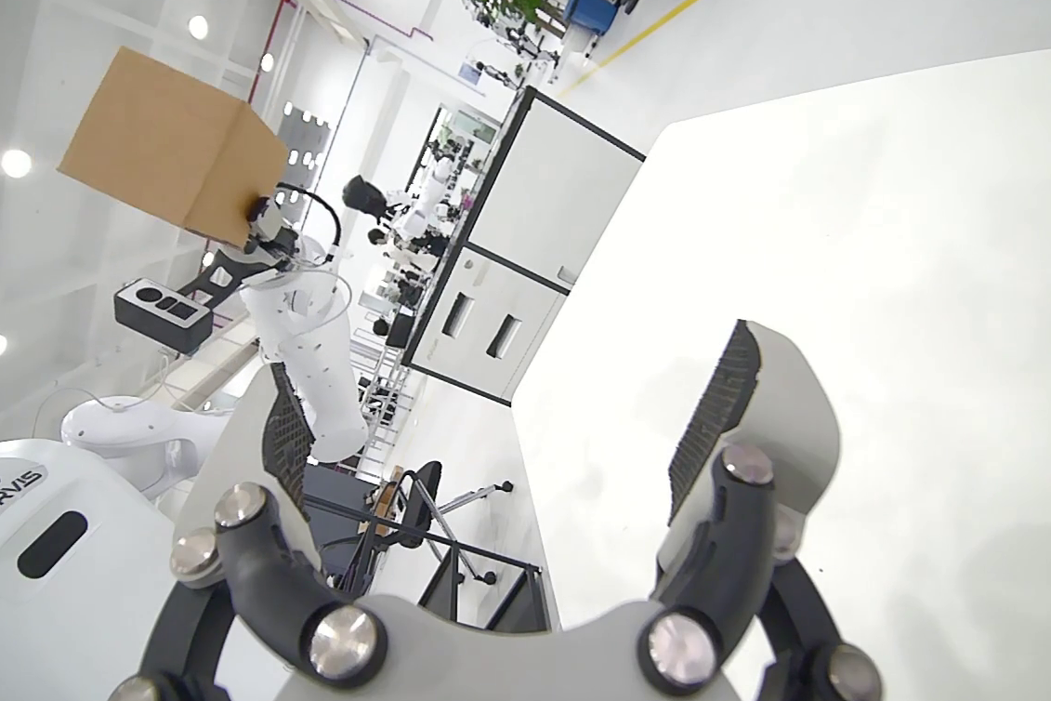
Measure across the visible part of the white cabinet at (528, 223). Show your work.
Actual size ~ 71.6 cm
Edges: (442, 379), (585, 120)
Apparent size = sqrt((585 - 442)**2 + (379 - 120)**2) = 296 px
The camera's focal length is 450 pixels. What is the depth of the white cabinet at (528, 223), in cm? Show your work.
Depth = focal length * actual size / apparent size = 450 * 71.6 / 296 = 108.9 cm
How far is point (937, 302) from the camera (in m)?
0.253
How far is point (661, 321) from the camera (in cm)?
53.0
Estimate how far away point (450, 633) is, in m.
0.060
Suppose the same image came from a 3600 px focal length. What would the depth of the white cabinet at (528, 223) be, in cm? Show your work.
Depth = focal length * actual size / apparent size = 3600 * 71.6 / 296 = 870.8 cm
